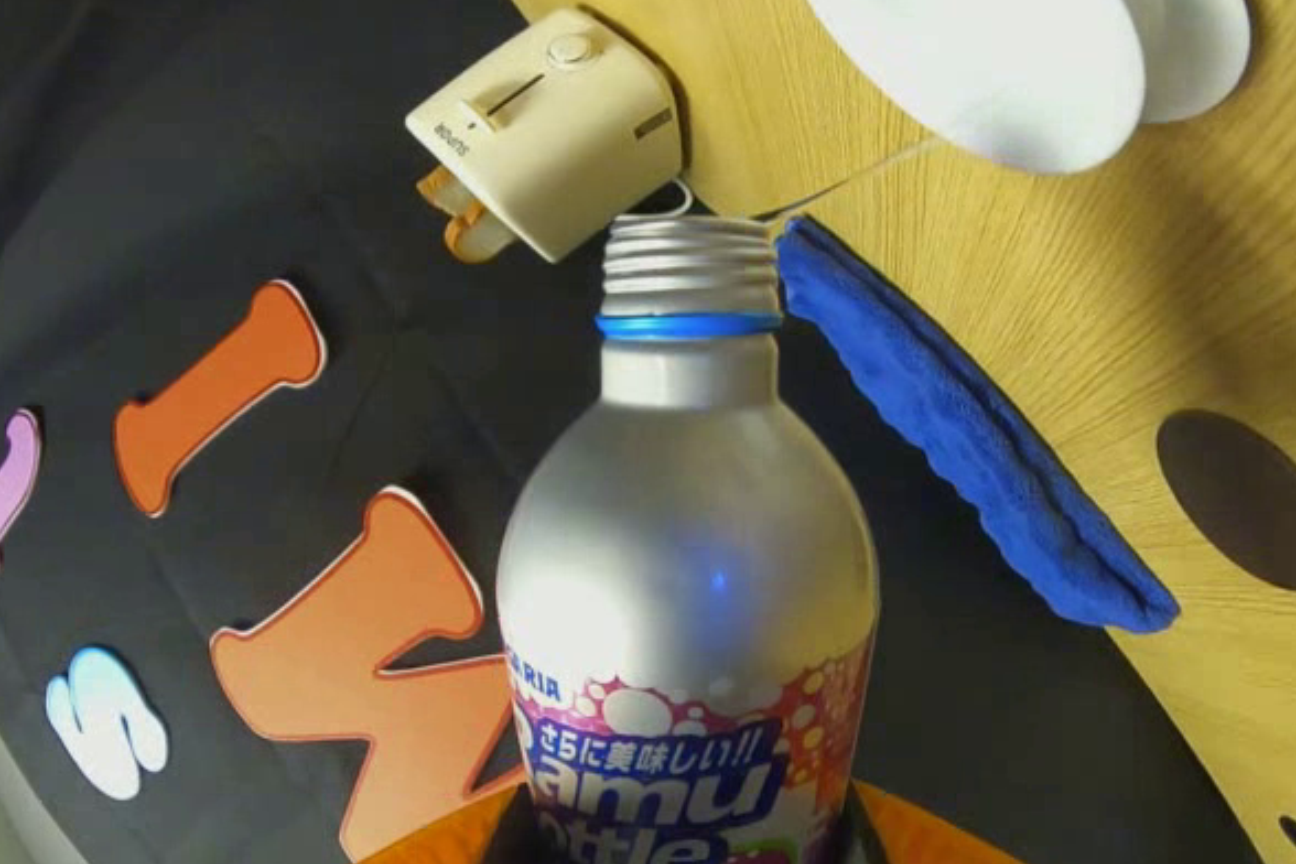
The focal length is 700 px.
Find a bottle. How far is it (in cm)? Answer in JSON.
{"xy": [688, 574], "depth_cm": 8.7}
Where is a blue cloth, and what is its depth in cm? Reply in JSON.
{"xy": [944, 408], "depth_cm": 35.6}
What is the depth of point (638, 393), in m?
0.095
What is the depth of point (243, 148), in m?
0.540
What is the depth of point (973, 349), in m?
0.338
